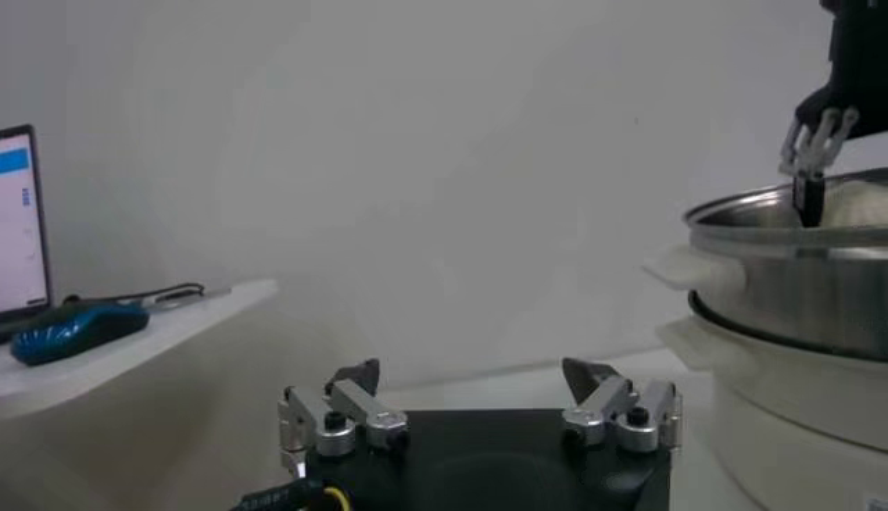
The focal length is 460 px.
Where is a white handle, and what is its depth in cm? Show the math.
Pixel: (688, 268)
Edges: (643, 267), (743, 267)
Size in pixels = 743 - 643 = 100 px
Real size: about 7.4 cm
Depth = focal length * real size / size in pixels = 460 * 7.4 / 100 = 34.0 cm
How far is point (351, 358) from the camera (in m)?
0.711
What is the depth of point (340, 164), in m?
0.662
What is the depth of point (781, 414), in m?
0.298
